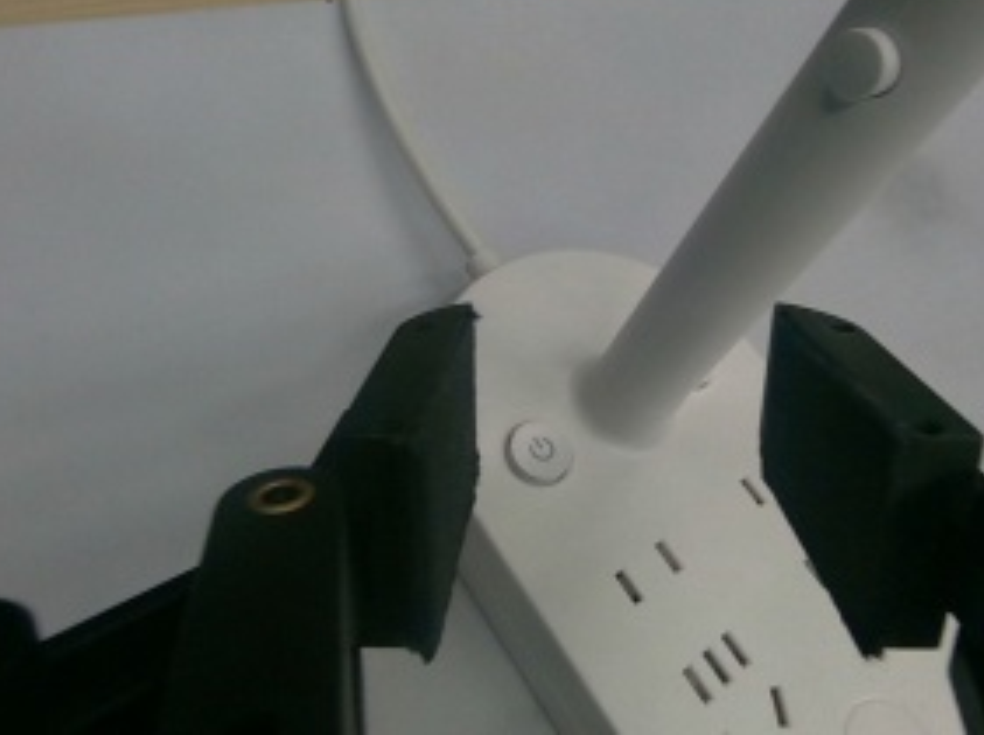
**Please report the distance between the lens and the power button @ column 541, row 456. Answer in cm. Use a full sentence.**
The power button @ column 541, row 456 is at a depth of 17.7 cm.

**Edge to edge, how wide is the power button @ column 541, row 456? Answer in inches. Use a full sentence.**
The estimated width of the power button @ column 541, row 456 is 0.6 in.

